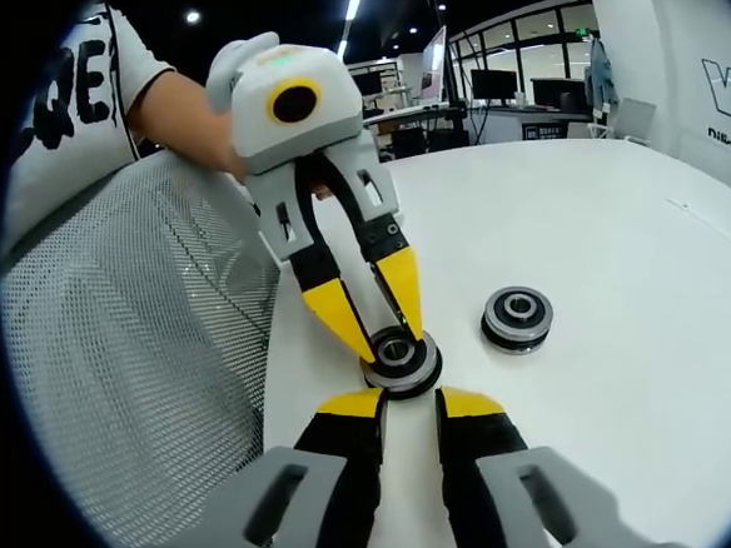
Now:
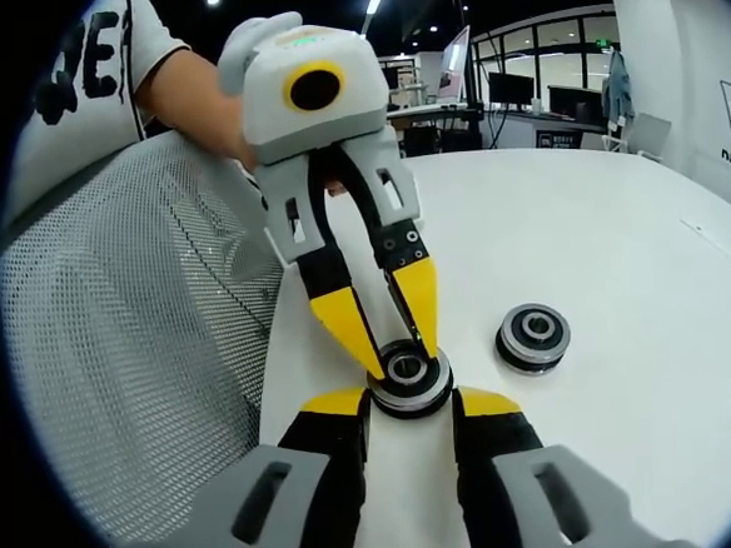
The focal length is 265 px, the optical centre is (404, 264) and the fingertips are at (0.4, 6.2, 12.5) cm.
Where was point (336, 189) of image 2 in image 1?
[322, 193]
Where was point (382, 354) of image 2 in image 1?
[373, 340]
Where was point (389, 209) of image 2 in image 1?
[370, 206]
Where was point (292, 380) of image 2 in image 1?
[294, 373]
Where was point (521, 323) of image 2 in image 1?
[503, 304]
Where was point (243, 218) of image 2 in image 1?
[237, 227]
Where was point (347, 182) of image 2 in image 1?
[331, 184]
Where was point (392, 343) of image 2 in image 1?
[382, 330]
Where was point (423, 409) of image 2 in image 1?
[413, 389]
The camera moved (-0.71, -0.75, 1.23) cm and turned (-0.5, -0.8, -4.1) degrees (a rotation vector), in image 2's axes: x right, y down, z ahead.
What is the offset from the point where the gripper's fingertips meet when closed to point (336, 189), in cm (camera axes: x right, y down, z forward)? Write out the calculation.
Same point in image 1: (322, 193)
Lens distortion: small
Corrected for the turn = (322, 193) rotated by (0.5, 0.8, 4.1) degrees = (331, 185)
Parallax in x = 331 - 336 = -5 px, too small to triangulate
Depth ≈ 17.5 cm
Right of the camera ≈ -4.8 cm
Down from the camera ≈ -5.2 cm
From the fingertips = (right, down, depth) - fingertips = (-4.8, -5.2, 17.5) - (0.4, 6.2, 12.5) = (-5.2, -11.4, 5.0) cm
Would closing now pinch that exact spot? no
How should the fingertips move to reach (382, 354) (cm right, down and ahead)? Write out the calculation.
Same point in image 1: (373, 340)
Lens distortion: too large to triangulate
Depth ≈ 13.1 cm
Right of the camera ≈ -1.2 cm
Down from the camera ≈ 4.7 cm
From the fingertips = (right, down, depth) - fingertips = (-1.2, 4.7, 13.1) - (0.4, 6.2, 12.5) = (-1.6, -1.5, 0.6) cm
Would closing now pinch that exact spot? maybe
